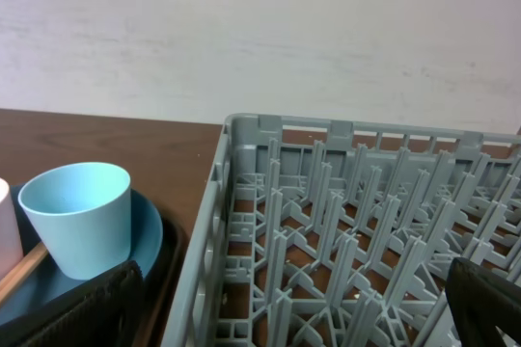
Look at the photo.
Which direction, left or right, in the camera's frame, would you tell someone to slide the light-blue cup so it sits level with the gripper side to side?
right
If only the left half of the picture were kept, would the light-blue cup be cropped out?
no
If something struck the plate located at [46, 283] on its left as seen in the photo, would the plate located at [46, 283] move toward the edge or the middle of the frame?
the middle
